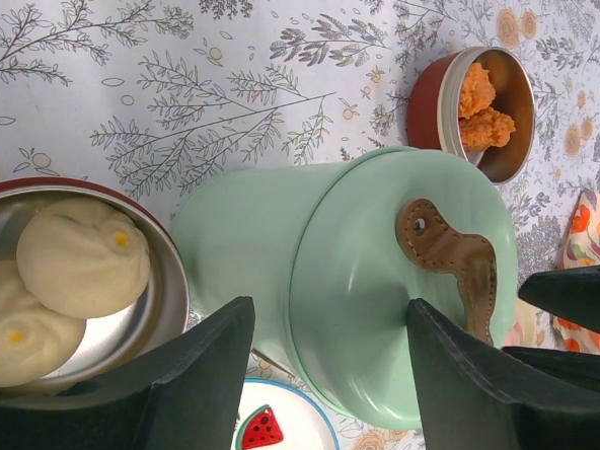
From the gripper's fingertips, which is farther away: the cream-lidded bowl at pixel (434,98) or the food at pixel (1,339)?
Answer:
The cream-lidded bowl.
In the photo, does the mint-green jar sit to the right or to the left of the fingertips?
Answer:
Left.
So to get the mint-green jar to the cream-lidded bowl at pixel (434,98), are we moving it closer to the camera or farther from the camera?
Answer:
Farther.
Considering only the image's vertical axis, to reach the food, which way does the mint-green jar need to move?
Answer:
Down.
